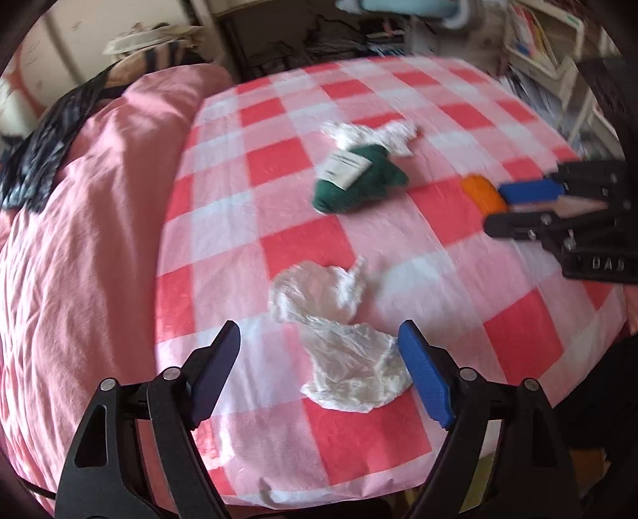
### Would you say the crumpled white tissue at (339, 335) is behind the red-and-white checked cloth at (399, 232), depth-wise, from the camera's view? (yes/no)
no

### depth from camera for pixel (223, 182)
0.208 m

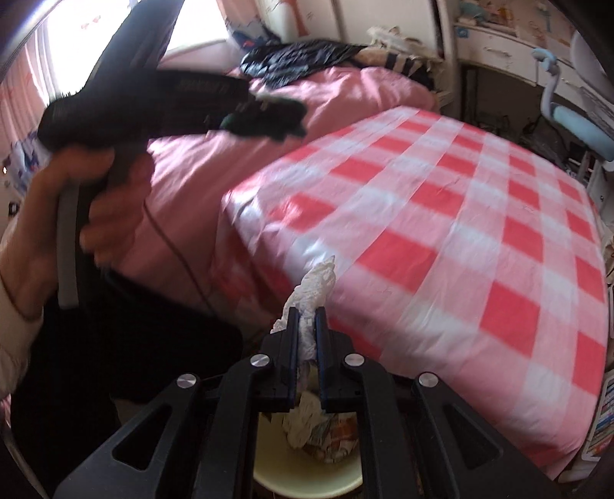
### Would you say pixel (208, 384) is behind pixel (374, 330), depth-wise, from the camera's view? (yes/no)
no

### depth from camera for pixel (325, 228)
0.223 m

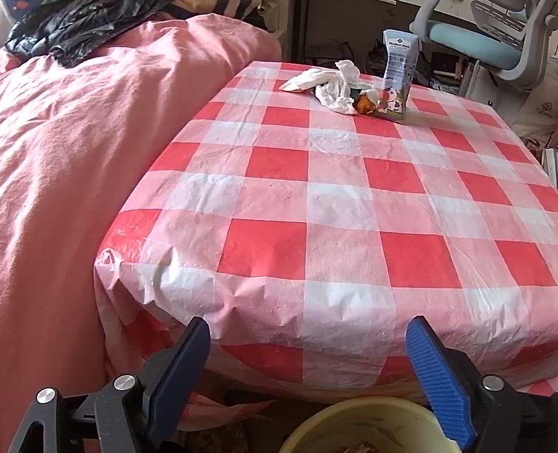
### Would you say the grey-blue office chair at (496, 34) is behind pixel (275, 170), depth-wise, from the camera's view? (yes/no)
yes

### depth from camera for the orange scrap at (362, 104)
0.379 m

